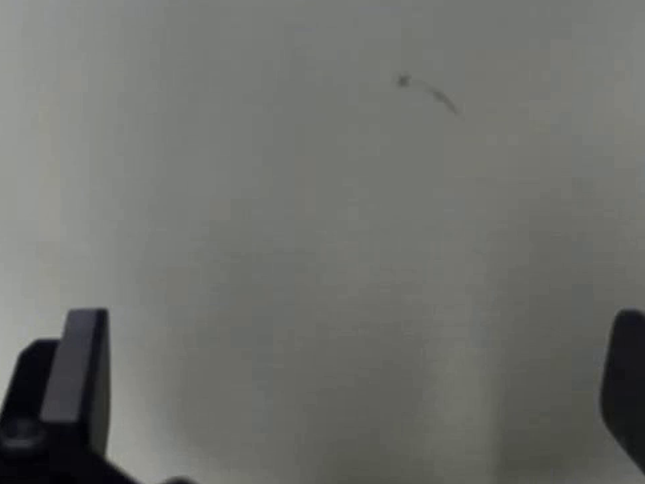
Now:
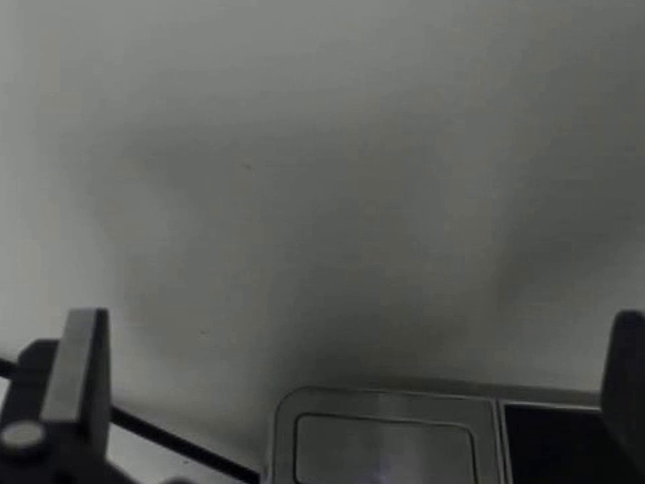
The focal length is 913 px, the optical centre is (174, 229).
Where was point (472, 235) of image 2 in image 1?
[467, 421]
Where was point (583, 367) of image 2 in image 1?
out of view
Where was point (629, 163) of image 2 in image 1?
[578, 362]
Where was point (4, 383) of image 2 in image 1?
out of view
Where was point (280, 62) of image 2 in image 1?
[302, 299]
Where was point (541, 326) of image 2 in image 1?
out of view
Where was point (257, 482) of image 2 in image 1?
out of view
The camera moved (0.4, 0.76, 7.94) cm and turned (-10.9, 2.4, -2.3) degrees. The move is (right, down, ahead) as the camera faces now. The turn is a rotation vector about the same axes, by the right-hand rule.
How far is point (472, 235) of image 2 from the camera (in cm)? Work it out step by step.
Same point in image 1: (467, 421)
Lens distortion: small
With the camera's turn undone = (467, 421) rotated by (10.9, -2.4, 2.3) degrees = (415, 254)
Disparity in x = 415 - 472 = -57 px
Pixels from centre = 415 - 174 = 241 px
Depth = (focal length * move right - pixels from centre * move ahead) / disparity = (913 * 0.4 - 241 * 7.94) / (-57) = (365.2 - 1913.54) / (-57) = -1548.34 / (-57) = 27.2 cm
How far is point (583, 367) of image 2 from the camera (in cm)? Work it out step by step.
Same point in image 1: out of view, so can't triangulate
Depth by eye ~ 32.1 cm
